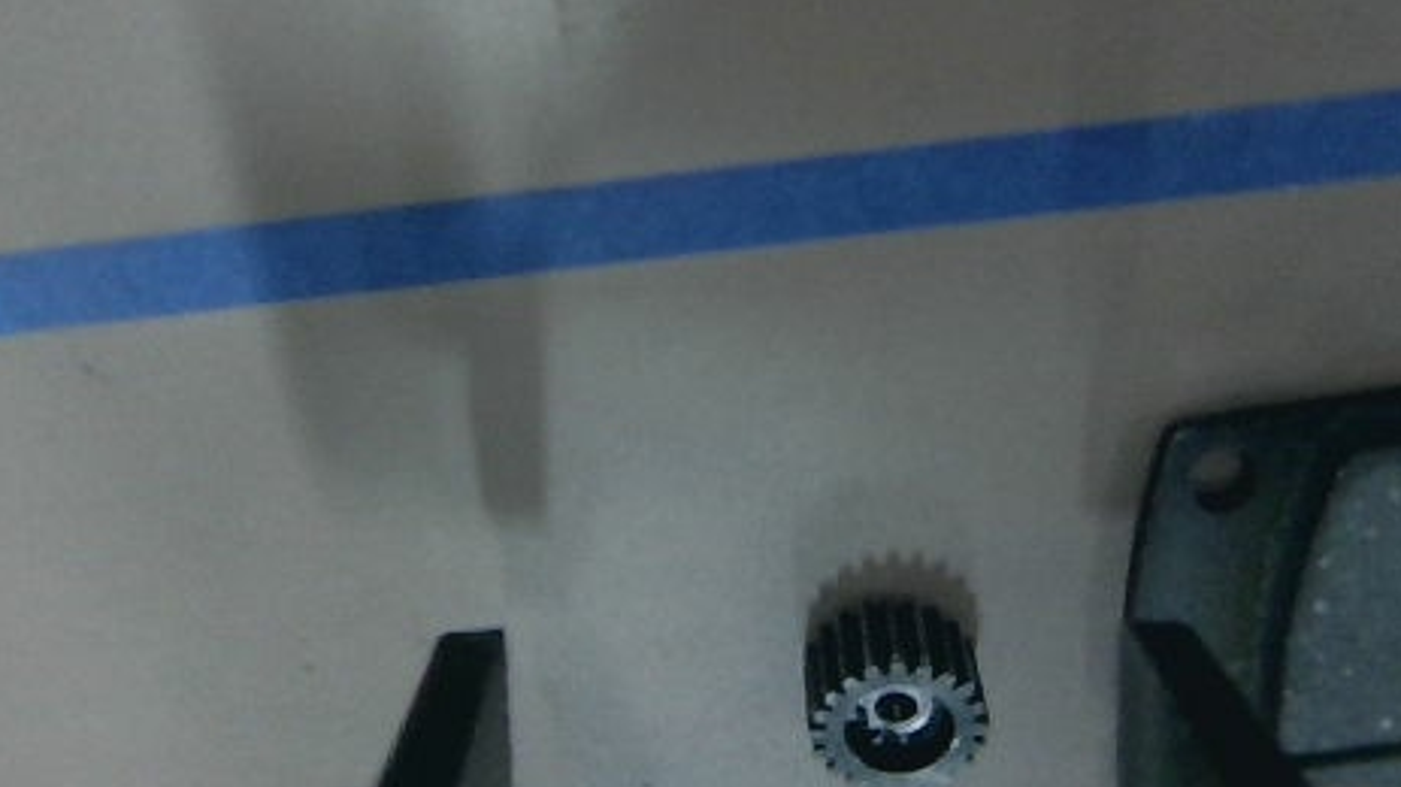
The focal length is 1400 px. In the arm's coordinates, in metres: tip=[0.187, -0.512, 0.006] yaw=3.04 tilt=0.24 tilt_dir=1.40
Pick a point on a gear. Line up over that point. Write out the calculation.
Gear: at (897, 712)
Spot straight below the gripper: (803, 612)
Error right in the image ~ 0.012 m
Error up in the image ~ -0.011 m
Image right, in the arm's axes = (cos(yaw), sin(yaw)) = (cos(3.04), sin(3.04)) = (-0.995, 0.101)
Image up, in the arm's axes = (-sin(yaw), cos(yaw)) = (-0.101, -0.995)
Move = error right * image right + error up * image up = 0.012 * (-0.995, 0.101) + (-0.011) * (-0.101, -0.995) = (-0.011, 0.012) m
New position = tip + move = (0.187, -0.512) + (-0.011, 0.012) = (0.176, -0.500) m
Distance to move = sqrt((-0.011)**2 + 0.012**2) = 0.016 m
Lined up before the move (within 0.02 m)? 0.016 < 0.02, so yes
